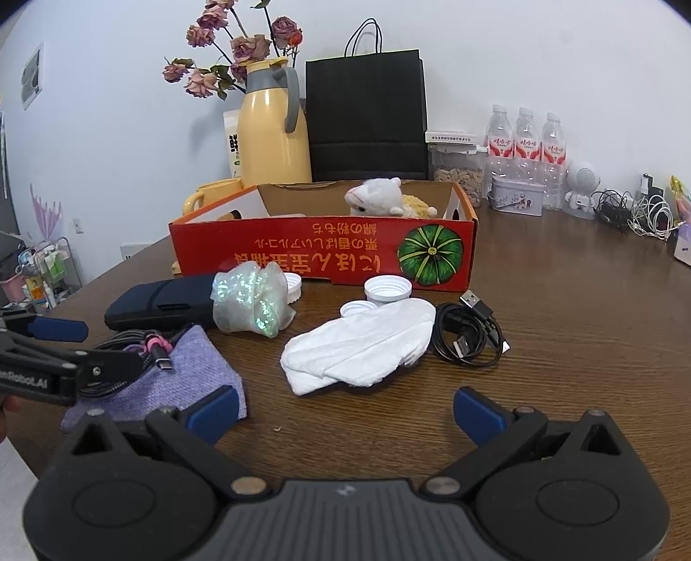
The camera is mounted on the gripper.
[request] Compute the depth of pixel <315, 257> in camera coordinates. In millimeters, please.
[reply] ~317 mm
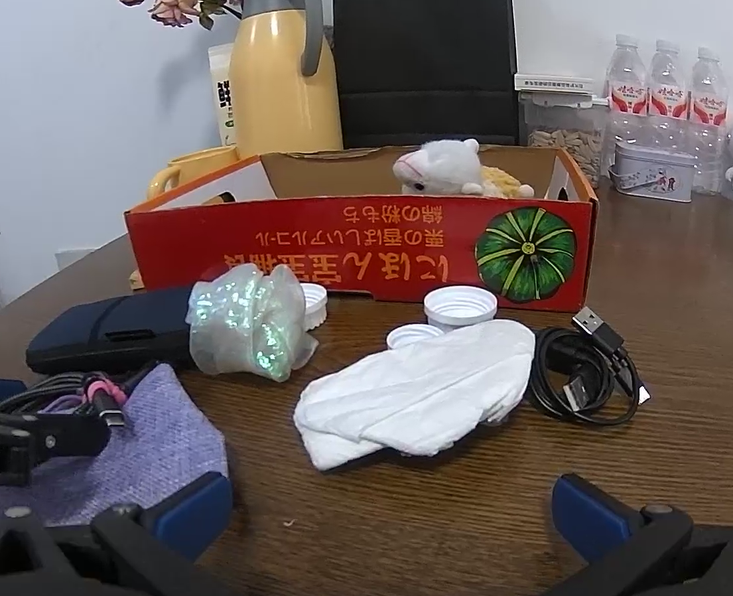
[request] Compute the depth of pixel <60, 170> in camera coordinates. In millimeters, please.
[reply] ~1102 mm
